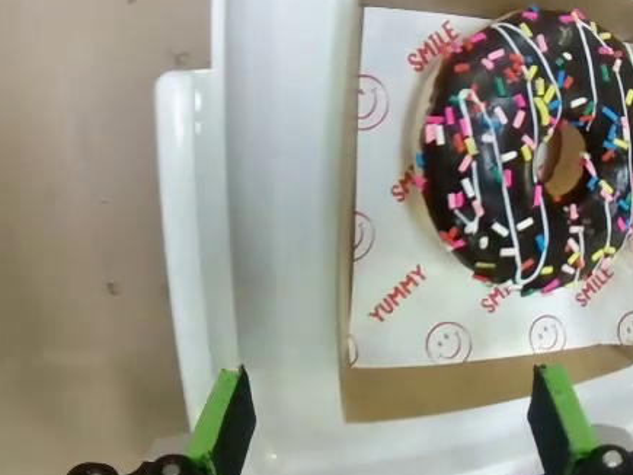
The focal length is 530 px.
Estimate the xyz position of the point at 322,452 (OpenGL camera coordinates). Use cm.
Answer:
(0.1, -8.7, -20.1)

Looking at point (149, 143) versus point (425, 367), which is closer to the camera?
point (149, 143)

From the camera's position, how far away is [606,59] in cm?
13.7

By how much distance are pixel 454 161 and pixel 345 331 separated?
7.2 centimetres

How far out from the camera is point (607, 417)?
0.22m

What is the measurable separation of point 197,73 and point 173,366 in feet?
0.35

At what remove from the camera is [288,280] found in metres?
0.18

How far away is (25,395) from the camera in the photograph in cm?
18.1

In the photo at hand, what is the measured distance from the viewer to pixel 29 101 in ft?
0.50

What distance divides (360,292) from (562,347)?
9.0 cm

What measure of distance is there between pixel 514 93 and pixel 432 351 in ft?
0.32

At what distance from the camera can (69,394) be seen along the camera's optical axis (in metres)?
0.18

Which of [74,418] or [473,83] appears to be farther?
[74,418]

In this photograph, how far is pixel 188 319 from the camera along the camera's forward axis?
155 mm

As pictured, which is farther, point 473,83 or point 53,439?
point 53,439

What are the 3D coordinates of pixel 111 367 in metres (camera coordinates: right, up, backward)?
(-0.078, -0.049, -0.184)

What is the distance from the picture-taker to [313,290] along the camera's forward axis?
18.3cm

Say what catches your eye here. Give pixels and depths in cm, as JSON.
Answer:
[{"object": "small brown cardboard holder", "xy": [486, 386], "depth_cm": 17.8}]
